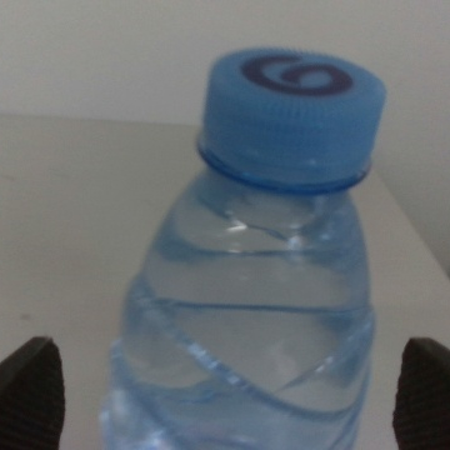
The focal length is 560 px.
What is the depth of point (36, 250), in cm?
30.5
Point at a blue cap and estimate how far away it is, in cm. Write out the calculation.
Position in the image: (295, 115)
Edges: (205, 105), (376, 136)
Apparent size = √((376 - 205)² + (136 - 105)²) = 174 px
True size ≈ 14.7 cm
Depth = focal length · true size / apparent size = 560 · 14.7 / 174 = 47.3 cm
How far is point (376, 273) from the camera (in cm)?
32.4
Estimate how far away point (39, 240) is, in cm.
31.2
